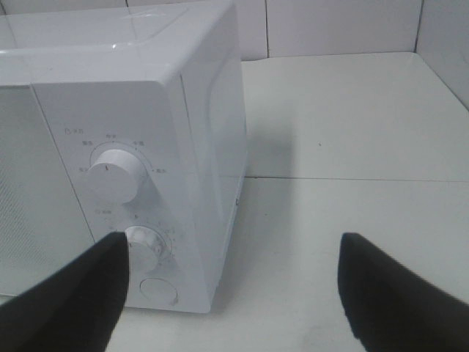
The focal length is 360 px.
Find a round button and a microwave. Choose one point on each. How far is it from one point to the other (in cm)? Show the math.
Round button: pixel (116, 176), depth ≈ 25.4 cm
Microwave: pixel (122, 117), depth ≈ 24.7 cm
Offset in the image plane ≈ 4.0 cm
Depth offset = 25.4 - 24.7 = 0.7 cm
Distance = √(offset in the image plane² + depth offset²) = √(4.0² + 0.7²) = 4.1 cm
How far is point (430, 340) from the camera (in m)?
0.072
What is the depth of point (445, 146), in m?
0.597
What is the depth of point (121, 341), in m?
0.352
